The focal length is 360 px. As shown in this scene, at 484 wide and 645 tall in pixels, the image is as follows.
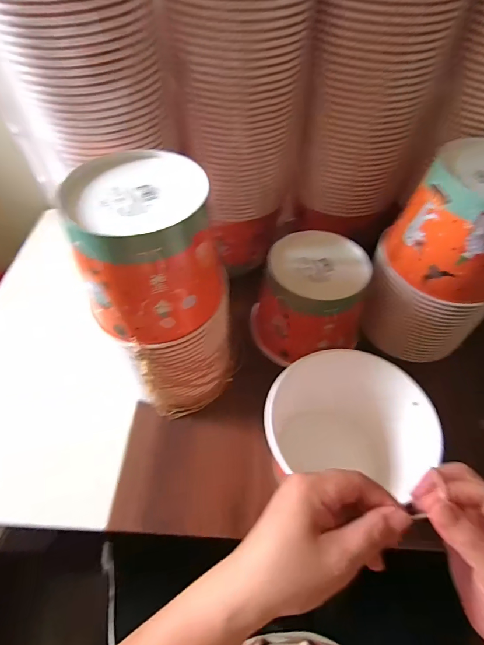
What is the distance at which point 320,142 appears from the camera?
0.49m

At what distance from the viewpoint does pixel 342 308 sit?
471mm

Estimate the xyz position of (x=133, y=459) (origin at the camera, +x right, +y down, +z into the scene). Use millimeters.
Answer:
(-136, 171, 453)

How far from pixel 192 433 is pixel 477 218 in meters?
0.42

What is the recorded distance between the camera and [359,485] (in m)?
0.25

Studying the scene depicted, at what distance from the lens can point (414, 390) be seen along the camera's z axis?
382 mm

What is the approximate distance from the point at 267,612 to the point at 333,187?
49.7 centimetres

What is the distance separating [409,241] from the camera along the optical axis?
0.44 meters

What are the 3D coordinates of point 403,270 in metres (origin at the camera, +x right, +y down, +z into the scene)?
(0.210, -0.068, 0.470)

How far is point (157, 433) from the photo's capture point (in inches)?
19.08

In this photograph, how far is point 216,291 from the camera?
0.42m

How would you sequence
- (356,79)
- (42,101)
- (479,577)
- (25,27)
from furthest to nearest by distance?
(356,79)
(42,101)
(25,27)
(479,577)

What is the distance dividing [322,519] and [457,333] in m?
0.40

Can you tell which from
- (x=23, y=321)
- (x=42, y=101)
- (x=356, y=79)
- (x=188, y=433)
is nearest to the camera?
(x=42, y=101)

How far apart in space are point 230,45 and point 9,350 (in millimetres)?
567

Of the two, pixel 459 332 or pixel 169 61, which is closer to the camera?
pixel 169 61

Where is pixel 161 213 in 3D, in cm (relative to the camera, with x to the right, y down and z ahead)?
(-7.0, -9.5, 31.3)

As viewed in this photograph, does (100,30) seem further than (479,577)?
Yes

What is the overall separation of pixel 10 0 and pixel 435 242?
0.46 meters

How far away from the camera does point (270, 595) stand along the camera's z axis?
0.740 ft

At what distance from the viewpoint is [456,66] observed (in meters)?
0.41

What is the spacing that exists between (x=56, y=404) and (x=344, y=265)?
587 mm

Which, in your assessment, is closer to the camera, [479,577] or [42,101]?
[479,577]
